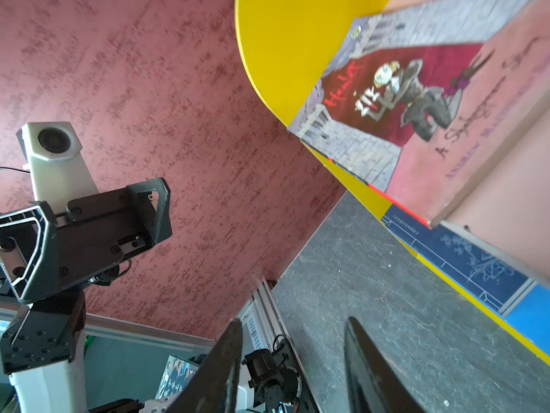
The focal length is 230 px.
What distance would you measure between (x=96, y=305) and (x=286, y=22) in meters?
0.776

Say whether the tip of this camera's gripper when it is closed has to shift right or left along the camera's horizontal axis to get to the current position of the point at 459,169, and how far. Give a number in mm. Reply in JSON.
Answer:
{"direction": "right", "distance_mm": 87}

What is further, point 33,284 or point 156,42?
point 156,42

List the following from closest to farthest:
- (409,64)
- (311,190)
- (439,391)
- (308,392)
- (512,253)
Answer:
(512,253), (409,64), (439,391), (308,392), (311,190)

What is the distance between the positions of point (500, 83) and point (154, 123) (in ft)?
1.894

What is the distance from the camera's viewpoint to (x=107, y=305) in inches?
26.47

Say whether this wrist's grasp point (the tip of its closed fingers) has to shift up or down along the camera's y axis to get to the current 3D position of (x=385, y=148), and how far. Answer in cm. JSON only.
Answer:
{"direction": "up", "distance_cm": 8.4}

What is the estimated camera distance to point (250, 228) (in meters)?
0.724

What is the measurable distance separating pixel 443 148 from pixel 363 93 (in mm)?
95

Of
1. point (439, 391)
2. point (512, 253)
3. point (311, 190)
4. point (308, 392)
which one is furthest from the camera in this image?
point (311, 190)

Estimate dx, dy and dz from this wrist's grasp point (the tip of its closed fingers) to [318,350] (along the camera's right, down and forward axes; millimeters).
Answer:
(104, 279, 474)

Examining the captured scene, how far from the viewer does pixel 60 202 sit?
0.234 metres

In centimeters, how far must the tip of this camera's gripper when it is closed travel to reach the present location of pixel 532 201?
11.5

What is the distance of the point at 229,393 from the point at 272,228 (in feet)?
2.186

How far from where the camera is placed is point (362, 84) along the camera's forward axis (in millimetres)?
197

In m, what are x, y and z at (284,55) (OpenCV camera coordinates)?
(0.010, -0.147, 0.236)

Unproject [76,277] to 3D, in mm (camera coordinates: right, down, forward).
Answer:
(-169, 56, 211)

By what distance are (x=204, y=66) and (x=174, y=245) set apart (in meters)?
0.432

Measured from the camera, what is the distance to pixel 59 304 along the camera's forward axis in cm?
28.4

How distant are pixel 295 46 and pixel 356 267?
1.648 ft

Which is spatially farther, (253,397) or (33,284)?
(253,397)

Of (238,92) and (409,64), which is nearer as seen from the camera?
(409,64)

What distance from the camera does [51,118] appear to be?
1.543 feet

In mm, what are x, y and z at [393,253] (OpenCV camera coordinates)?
(283, 104, 535)

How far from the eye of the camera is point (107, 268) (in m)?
0.232

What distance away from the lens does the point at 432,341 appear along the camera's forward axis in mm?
413

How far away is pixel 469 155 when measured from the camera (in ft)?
0.354
